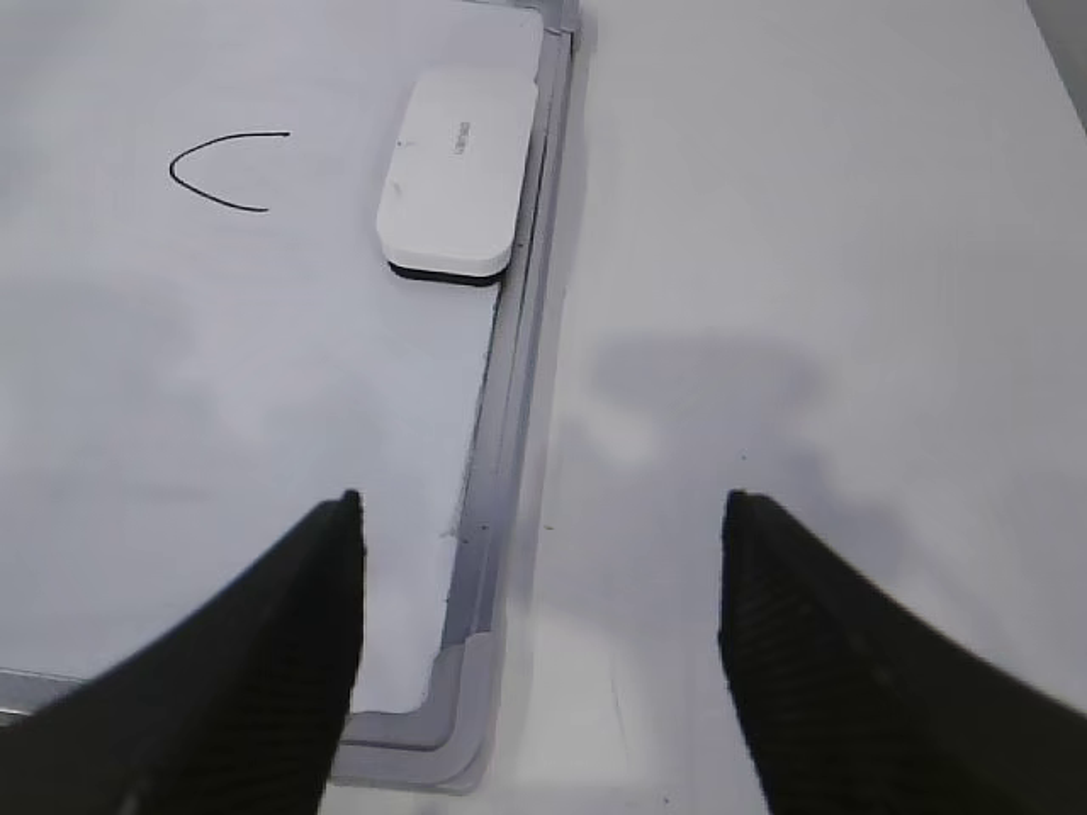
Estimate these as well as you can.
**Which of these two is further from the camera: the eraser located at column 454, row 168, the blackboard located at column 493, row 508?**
the eraser

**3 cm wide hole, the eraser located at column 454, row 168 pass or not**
nope

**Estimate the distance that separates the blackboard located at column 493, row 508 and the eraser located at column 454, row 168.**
15.8 cm

